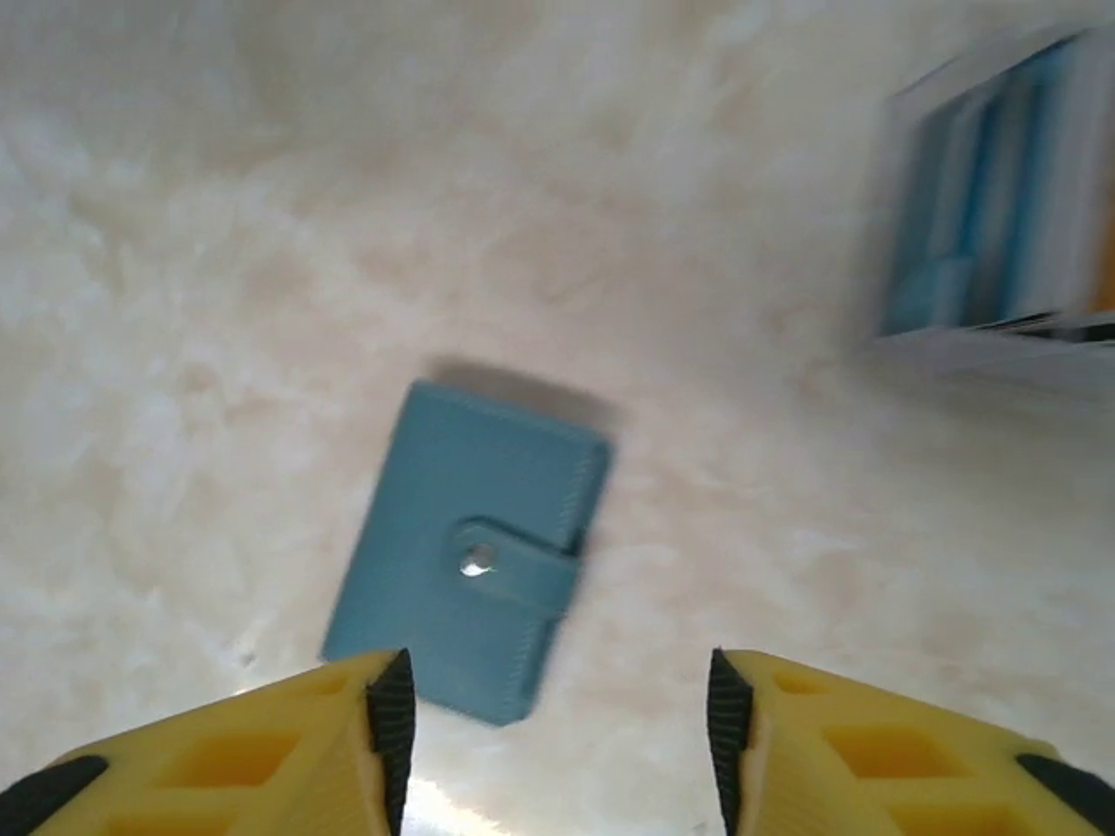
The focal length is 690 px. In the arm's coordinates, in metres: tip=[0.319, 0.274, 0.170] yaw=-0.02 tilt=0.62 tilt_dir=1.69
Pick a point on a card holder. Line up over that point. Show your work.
Card holder: pixel (471, 549)
Going straight down, the gripper lands at: (602, 593)
Offset right in the picture ≈ -0.043 m
Offset up in the picture ≈ 0.016 m
Picture right, in the arm's axes = (cos(yaw), sin(yaw)) = (cos(-0.02), sin(-0.02)) = (1.000, -0.020)
Picture up, in the arm's axes = (-sin(yaw), cos(yaw)) = (0.020, 1.000)
Move = offset right × picture right + offset up × picture up = -0.043 × (1.000, -0.020) + 0.016 × (0.020, 1.000) = (-0.043, 0.017) m
Target = tip + move = (0.319, 0.274) + (-0.043, 0.017) = (0.276, 0.291) m
Distance to move = √((-0.043)² + 0.017²) = 0.046 m
Lined up before moving (within 0.02 m)? 0.046 ≥ 0.02, so no
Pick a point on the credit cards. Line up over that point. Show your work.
Credit cards: pixel (1002, 201)
Going straight down, the gripper lands at: (602, 593)
Offset right in the picture ≈ 0.127 m
Offset up in the picture ≈ 0.121 m
Picture right, in the arm's axes = (cos(yaw), sin(yaw)) = (cos(-0.02), sin(-0.02)) = (1.000, -0.020)
Picture up, in the arm's axes = (-sin(yaw), cos(yaw)) = (0.020, 1.000)
Move = offset right × picture right + offset up × picture up = 0.127 × (1.000, -0.020) + 0.121 × (0.020, 1.000) = (0.129, 0.118) m
Target = tip + move = (0.319, 0.274) + (0.129, 0.118) = (0.448, 0.392) m
Distance to move = √(0.129² + 0.118²) = 0.175 m
Lined up before moving (within 0.02 m)? 0.175 ≥ 0.02, so no
